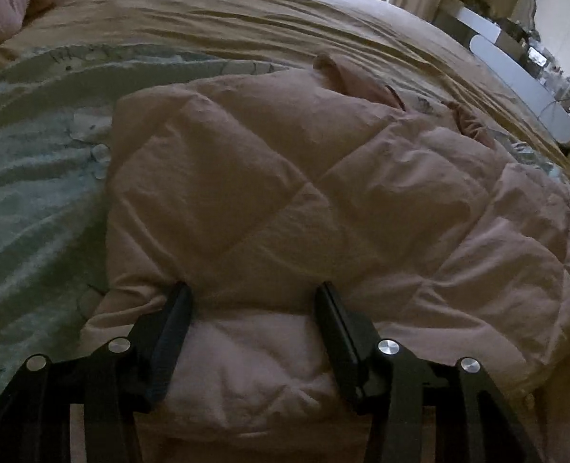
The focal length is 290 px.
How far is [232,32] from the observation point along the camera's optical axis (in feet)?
1.122

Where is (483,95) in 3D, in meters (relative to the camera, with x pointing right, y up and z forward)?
(0.444, 0.284, 0.480)

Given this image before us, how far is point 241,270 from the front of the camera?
0.110 meters

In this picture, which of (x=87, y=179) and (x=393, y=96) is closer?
(x=87, y=179)

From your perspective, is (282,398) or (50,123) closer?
(282,398)

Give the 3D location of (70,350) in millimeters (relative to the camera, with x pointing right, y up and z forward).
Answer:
(-98, -58, 101)

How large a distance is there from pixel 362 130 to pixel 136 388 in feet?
0.458

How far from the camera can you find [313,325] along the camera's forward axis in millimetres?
105

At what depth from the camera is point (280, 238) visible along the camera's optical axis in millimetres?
113

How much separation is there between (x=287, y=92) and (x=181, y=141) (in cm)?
6.0

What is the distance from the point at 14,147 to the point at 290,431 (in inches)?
10.97

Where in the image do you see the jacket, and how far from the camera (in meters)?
[299, 165], 0.123 meters

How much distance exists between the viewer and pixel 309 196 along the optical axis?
0.387 ft

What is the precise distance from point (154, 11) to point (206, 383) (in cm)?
54.6

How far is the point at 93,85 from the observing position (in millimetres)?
209

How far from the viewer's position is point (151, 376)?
6.6 centimetres

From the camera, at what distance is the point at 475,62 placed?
0.802 m

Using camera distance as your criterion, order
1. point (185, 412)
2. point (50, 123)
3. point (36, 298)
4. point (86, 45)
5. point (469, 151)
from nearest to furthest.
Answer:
1. point (185, 412)
2. point (36, 298)
3. point (469, 151)
4. point (50, 123)
5. point (86, 45)
